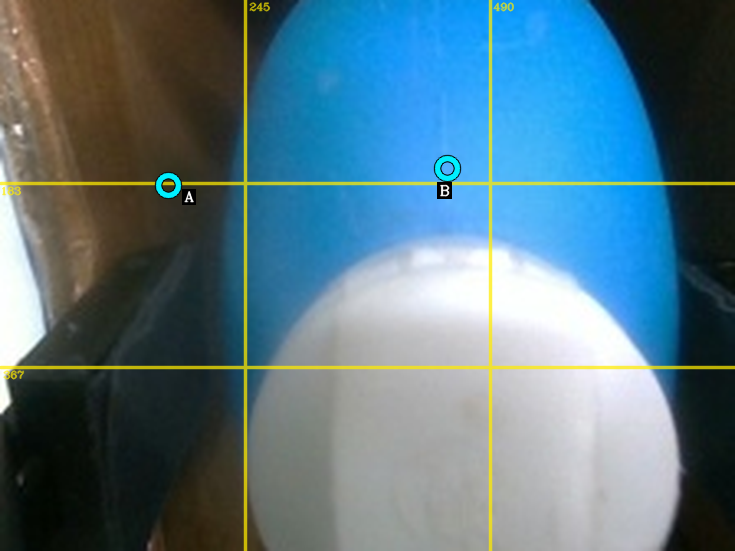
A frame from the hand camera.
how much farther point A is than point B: 36 mm
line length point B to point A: 51 mm
